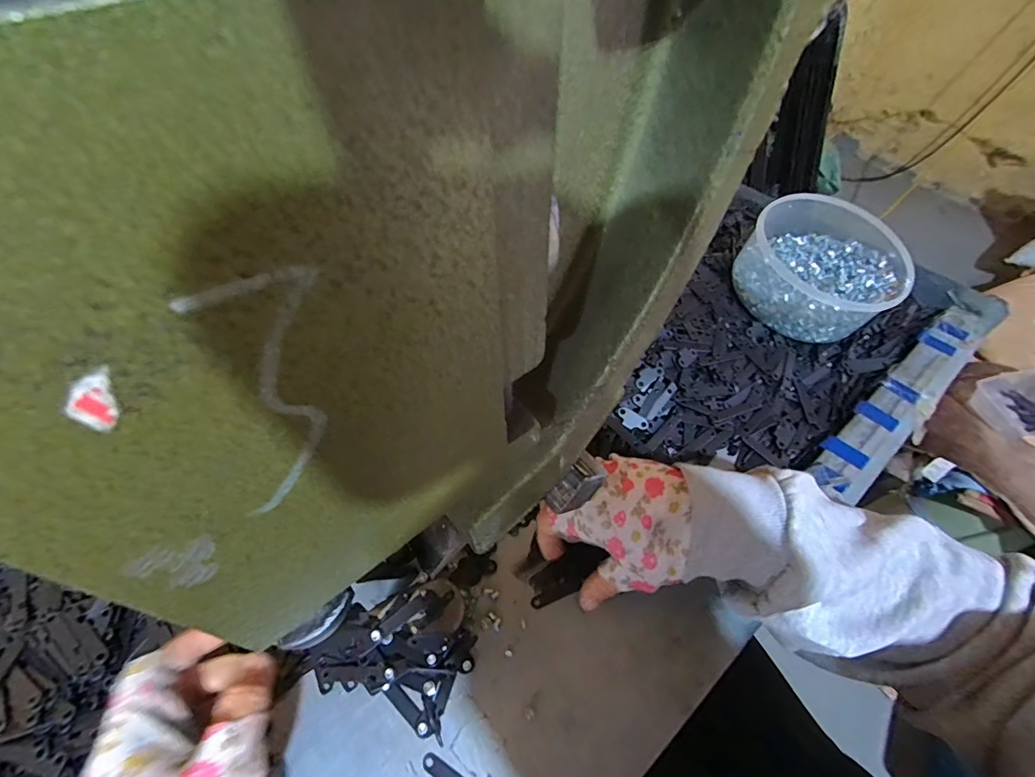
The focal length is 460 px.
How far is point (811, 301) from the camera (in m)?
0.440
